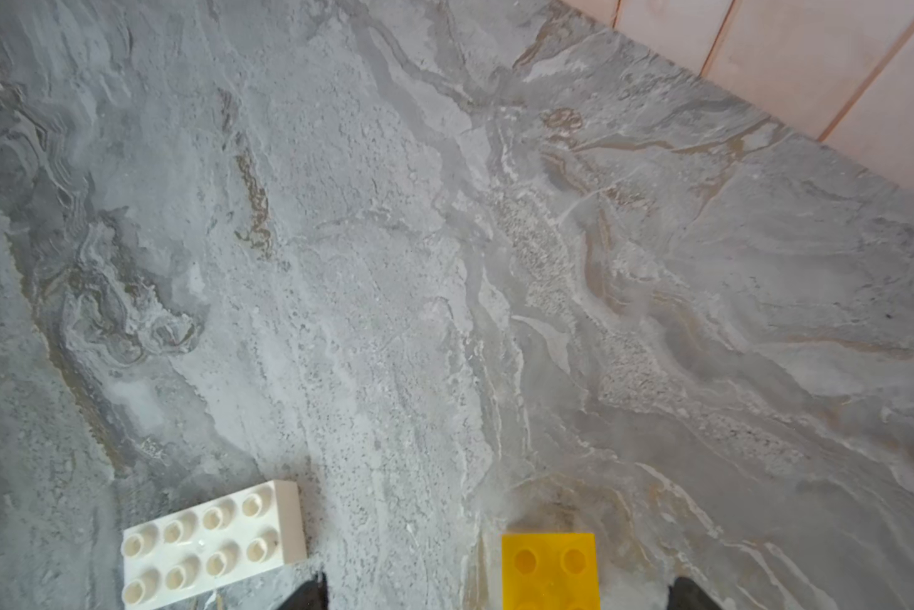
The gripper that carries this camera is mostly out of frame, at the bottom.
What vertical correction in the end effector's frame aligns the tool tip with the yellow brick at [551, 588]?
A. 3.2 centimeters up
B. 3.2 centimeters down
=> B. 3.2 centimeters down
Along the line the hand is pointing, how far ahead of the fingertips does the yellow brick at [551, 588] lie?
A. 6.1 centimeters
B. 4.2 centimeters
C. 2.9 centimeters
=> C. 2.9 centimeters
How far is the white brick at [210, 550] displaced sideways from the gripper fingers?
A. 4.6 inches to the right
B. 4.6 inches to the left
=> B. 4.6 inches to the left
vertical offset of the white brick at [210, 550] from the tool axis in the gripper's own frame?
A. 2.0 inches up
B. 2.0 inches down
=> B. 2.0 inches down
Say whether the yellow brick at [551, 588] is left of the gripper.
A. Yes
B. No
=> B. No
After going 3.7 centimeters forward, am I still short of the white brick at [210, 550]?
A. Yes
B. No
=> A. Yes
